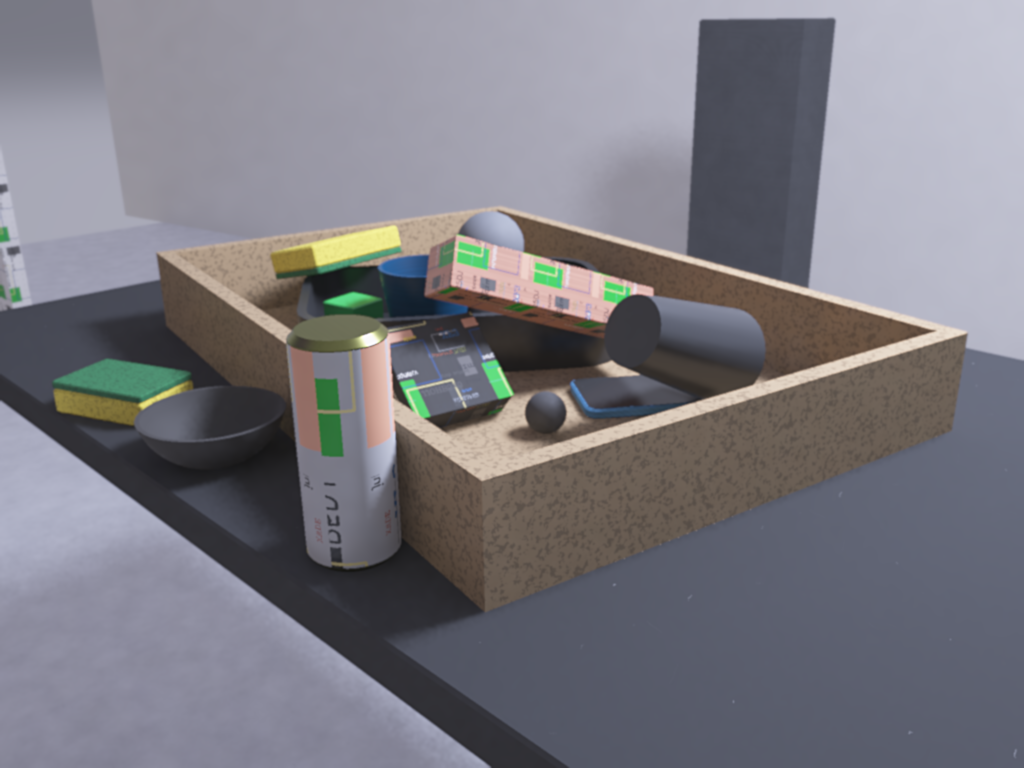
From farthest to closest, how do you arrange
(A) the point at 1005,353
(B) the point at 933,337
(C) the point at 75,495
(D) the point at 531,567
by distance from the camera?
(A) the point at 1005,353 → (C) the point at 75,495 → (B) the point at 933,337 → (D) the point at 531,567

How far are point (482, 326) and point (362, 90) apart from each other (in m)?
3.518

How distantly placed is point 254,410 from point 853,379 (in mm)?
415

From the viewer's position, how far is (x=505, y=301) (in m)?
0.714

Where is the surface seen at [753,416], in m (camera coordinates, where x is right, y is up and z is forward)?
(0.142, -0.019, 0.564)

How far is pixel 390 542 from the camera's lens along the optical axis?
1.738ft

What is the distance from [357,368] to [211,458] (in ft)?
0.633

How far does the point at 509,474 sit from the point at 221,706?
123.0cm

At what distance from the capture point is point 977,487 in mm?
612

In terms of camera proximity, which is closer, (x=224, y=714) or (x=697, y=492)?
(x=697, y=492)

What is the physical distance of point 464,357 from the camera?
2.339 ft

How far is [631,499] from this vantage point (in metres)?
0.526

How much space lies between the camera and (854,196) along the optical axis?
9.739 ft

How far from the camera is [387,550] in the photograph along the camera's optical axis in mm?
529

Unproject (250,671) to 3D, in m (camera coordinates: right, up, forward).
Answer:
(-0.436, -0.479, 1.594)

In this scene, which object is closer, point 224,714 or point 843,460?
point 843,460

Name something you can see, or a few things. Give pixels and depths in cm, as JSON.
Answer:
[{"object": "sponge", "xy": [335, 253], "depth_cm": 90.0}, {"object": "bowl", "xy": [211, 422], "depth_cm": 69.7}]

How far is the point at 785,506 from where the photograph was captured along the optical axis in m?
0.591
